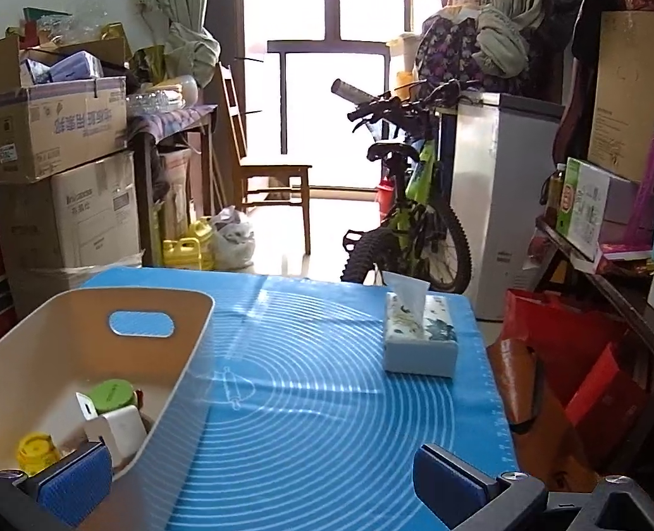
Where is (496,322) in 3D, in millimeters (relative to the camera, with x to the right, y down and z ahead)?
(639, 193, 1692)

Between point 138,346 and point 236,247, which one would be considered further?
point 236,247

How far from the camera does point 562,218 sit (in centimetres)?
117.4

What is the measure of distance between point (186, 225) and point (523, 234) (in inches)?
52.48

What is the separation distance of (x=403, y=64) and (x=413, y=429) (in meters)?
2.561

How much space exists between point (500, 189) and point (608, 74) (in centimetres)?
60.7

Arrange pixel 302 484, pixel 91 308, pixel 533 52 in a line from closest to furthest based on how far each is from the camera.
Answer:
pixel 302 484, pixel 91 308, pixel 533 52

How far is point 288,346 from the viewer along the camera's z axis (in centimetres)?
61.9

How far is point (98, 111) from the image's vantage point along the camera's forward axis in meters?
1.159

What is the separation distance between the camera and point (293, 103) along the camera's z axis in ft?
10.532

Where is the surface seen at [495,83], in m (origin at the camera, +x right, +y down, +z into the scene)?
(0.747, -0.813, 1.887)

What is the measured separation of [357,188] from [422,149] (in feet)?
6.276

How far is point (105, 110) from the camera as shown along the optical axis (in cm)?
119.0

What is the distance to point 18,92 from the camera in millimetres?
851

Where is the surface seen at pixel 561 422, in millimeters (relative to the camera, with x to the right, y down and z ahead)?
(445, 270, 771)

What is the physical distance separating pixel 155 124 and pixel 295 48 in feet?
6.573

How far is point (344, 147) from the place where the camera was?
3348mm

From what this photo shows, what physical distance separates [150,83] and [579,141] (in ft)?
5.385

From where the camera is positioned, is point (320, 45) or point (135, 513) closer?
point (135, 513)

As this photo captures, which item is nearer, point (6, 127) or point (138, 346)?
point (138, 346)

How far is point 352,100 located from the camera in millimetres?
1532

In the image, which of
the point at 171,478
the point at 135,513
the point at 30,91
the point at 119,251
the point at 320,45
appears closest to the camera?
the point at 135,513

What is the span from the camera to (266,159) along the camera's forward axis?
7.419 ft
